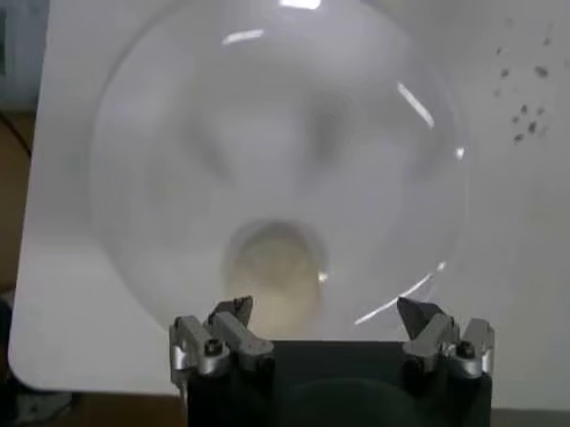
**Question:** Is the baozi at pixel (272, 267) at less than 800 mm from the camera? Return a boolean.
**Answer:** true

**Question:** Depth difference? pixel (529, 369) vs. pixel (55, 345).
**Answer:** 52 mm

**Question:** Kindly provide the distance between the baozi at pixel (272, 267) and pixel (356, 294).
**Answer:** 87 mm

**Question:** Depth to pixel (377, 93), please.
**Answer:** 337 mm

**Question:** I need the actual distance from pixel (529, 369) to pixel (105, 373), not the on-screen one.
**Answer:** 402 mm

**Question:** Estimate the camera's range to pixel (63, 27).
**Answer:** 317 mm

